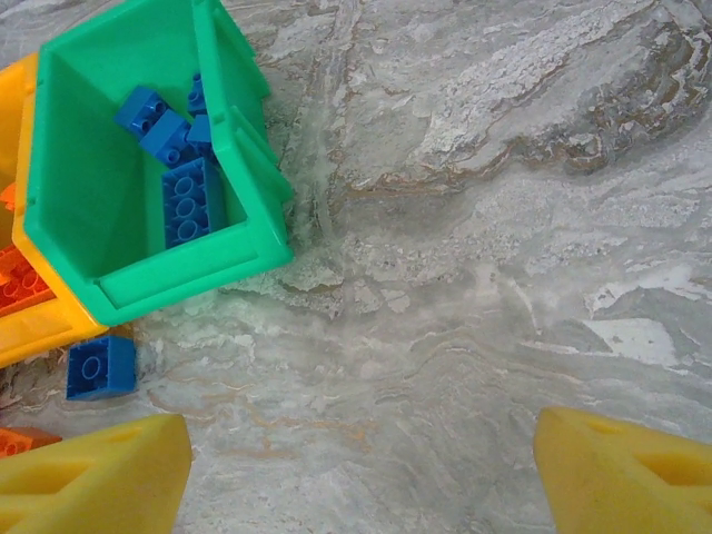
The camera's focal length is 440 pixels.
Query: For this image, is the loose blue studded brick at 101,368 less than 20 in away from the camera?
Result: yes
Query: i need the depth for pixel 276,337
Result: Roughly 9.7 in from the viewpoint.
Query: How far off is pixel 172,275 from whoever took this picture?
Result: It's roughly 9.1 in from the lens.
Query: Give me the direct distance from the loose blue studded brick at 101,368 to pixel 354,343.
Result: Around 5.9 in, point to point.
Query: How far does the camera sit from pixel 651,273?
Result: Estimated at 7.7 in.
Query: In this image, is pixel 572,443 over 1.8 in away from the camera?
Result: yes
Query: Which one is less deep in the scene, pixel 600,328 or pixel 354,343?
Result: Pixel 600,328 sits closer.
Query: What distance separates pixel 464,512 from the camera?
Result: The camera is 7.5 in from pixel 464,512.
